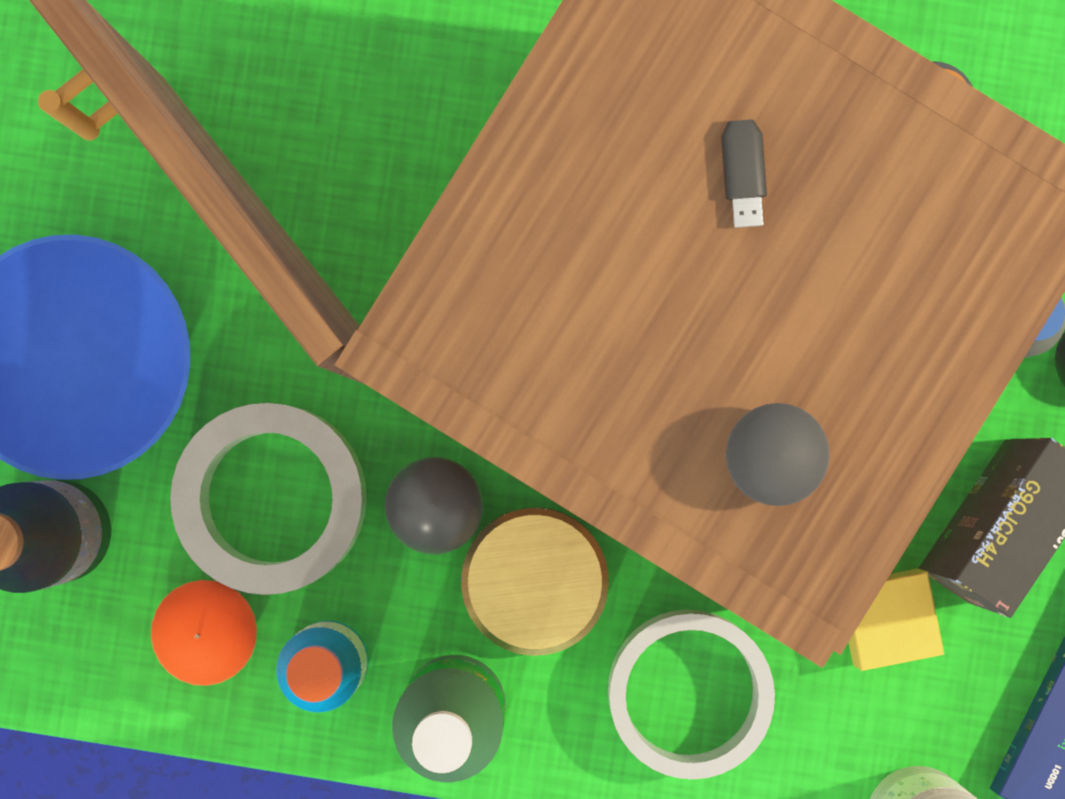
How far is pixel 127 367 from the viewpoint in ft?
5.83

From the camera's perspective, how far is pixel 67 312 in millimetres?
1778

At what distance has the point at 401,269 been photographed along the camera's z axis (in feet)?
4.20

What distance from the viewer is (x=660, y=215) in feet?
4.20

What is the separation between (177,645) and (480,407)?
50.0 centimetres

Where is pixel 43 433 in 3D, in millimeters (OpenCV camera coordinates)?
(-285, 20, 1769)

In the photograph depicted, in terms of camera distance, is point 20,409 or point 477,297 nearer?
point 477,297

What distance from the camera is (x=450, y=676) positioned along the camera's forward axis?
163.3 cm

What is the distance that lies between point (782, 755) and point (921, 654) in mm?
109

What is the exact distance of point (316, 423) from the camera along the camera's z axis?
173.2 centimetres

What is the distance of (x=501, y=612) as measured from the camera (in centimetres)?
174.3

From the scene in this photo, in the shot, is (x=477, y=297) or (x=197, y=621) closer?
(x=477, y=297)

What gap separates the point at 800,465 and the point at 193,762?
1273mm

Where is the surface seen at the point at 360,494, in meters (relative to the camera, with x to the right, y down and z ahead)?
(-0.098, 0.054, 1.732)

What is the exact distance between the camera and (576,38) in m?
1.28

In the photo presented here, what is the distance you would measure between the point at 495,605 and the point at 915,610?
0.24 m

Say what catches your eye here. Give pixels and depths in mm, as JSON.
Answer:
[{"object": "can", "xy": [534, 581], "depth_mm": 1743}]
